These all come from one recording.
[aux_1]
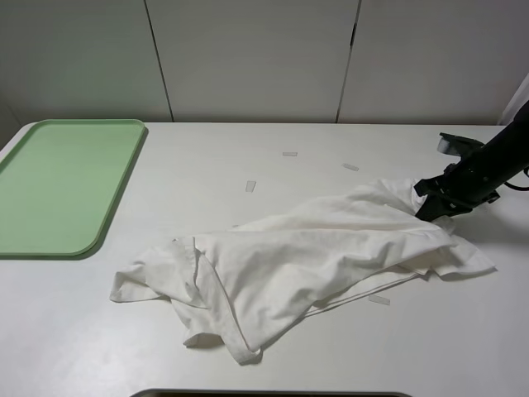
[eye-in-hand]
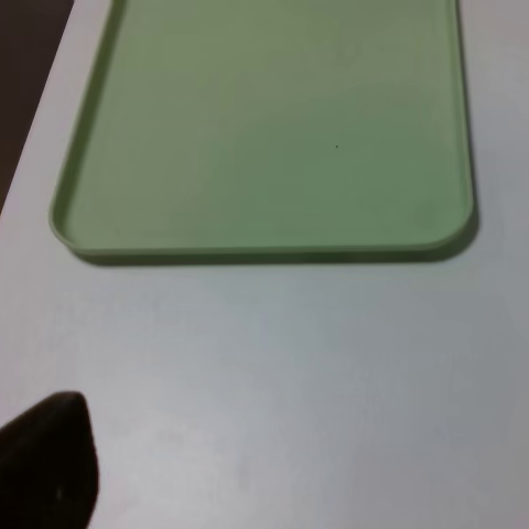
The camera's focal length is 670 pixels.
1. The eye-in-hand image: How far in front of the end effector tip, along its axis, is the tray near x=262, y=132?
31.6cm
